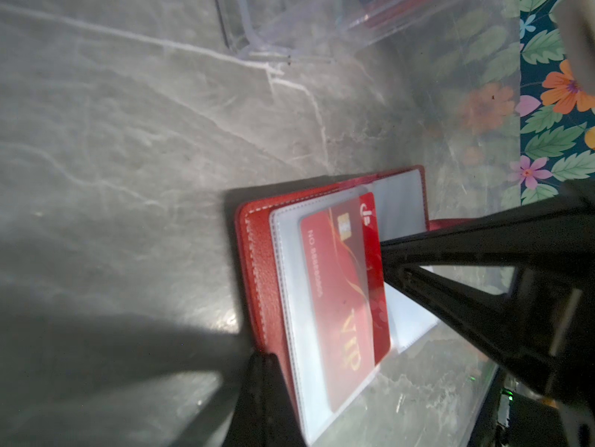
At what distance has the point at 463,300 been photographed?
11.2 cm

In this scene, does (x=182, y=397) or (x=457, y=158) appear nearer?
(x=182, y=397)

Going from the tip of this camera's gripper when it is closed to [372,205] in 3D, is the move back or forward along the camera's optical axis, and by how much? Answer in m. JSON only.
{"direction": "forward", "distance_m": 0.039}

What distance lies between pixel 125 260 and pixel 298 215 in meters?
0.061

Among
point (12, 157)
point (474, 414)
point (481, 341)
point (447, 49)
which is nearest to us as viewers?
point (12, 157)

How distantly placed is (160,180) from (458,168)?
282 millimetres

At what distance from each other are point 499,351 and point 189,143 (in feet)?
0.429

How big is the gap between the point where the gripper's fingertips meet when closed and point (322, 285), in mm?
38

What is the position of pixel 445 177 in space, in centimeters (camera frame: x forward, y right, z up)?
(24.1, 13.1, 3.9)

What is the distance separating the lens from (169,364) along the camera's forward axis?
0.076 m

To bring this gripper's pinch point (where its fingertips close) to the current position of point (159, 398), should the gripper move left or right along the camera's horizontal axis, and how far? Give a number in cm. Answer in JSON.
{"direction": "left", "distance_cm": 3.2}

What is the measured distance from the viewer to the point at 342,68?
5.32 inches

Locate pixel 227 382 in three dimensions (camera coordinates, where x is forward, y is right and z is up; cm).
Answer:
(9.1, -2.7, -5.6)

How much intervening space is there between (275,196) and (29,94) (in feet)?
0.241

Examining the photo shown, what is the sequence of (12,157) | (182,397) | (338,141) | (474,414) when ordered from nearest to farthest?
(12,157), (182,397), (338,141), (474,414)

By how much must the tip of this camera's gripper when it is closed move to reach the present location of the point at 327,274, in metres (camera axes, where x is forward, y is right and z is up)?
(0.017, 0.024, 0.031)

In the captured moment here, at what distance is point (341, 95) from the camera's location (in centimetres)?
13.4

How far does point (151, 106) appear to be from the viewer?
0.234 feet

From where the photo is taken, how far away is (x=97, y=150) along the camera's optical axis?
6.2 centimetres

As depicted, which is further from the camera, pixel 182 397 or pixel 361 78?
pixel 361 78

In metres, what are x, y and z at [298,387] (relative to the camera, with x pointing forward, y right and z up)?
(0.101, 0.000, -0.062)

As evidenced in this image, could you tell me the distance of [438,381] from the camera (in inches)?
9.48

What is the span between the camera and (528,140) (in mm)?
547

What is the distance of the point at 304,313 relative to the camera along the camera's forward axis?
0.334 feet

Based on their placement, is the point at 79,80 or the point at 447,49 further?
the point at 447,49
